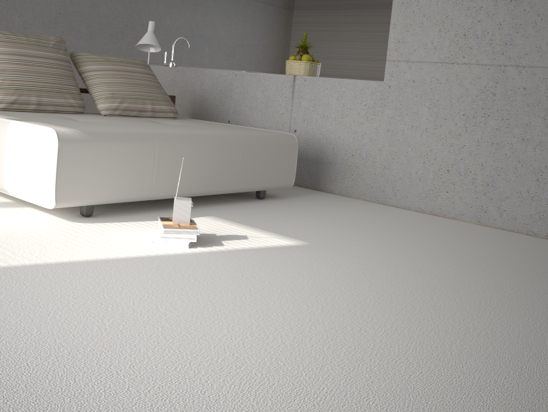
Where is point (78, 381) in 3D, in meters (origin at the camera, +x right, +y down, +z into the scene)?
(-0.53, 0.47, 1.73)

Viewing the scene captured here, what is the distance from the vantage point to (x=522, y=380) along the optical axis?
2.02 m

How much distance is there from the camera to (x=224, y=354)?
1.99m

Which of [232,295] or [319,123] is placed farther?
[319,123]

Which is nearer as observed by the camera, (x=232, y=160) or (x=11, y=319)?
(x=11, y=319)

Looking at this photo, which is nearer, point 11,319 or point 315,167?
point 11,319

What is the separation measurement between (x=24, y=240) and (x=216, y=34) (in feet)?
22.9

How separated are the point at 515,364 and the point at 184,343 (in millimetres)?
1097

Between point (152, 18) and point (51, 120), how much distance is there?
16.4ft

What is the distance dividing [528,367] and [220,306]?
1099 mm

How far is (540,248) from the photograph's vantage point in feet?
13.4

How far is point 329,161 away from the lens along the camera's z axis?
218 inches

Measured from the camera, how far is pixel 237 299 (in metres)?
2.51

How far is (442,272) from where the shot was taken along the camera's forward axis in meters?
3.22

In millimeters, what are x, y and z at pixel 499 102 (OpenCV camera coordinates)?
(1651, -758, 4528)

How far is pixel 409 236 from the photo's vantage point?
4045mm

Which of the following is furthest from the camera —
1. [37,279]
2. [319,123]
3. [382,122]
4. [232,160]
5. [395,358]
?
[319,123]

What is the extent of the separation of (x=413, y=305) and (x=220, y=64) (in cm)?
758

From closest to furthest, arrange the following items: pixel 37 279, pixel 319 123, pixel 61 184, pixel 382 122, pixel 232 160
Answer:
pixel 37 279 → pixel 61 184 → pixel 232 160 → pixel 382 122 → pixel 319 123

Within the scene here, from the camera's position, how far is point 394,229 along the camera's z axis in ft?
13.9

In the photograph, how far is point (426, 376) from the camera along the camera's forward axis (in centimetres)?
197

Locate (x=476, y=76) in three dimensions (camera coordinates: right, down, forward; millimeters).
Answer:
(1515, -966, 4620)

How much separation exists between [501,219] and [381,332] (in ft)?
8.67
